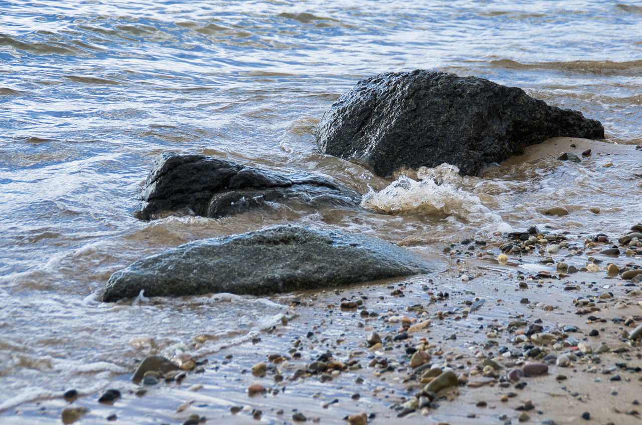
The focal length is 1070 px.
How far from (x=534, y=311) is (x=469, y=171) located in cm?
594

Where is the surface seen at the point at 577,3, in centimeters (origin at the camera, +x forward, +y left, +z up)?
(4247, -1013, 826)

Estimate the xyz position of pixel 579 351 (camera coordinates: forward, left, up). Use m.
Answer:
(4.41, -1.06, -0.57)

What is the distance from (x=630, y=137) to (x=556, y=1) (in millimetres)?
32433

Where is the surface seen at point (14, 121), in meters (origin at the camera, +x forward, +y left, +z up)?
(13.66, 3.90, 1.16)

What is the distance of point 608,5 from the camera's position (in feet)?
134

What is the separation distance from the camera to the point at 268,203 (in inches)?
356

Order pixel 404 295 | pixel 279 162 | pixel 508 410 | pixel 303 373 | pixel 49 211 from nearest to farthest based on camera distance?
pixel 508 410 < pixel 303 373 < pixel 404 295 < pixel 49 211 < pixel 279 162

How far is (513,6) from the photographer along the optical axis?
136 feet

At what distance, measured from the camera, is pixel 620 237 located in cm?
724

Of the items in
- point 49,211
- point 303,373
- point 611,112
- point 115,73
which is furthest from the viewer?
point 115,73

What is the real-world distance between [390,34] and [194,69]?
1069 centimetres

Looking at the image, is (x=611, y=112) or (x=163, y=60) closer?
(x=611, y=112)

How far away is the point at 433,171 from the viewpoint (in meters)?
11.0

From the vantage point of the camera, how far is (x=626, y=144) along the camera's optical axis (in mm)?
12187

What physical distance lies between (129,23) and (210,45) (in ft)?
6.71

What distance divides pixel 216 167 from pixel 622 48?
65.6 feet

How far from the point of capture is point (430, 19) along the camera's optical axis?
119 feet

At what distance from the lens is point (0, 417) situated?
399 cm

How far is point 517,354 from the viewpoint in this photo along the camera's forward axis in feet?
14.6

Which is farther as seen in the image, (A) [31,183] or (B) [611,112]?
(B) [611,112]

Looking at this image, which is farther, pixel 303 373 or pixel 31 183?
pixel 31 183

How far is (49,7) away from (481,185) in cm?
2000
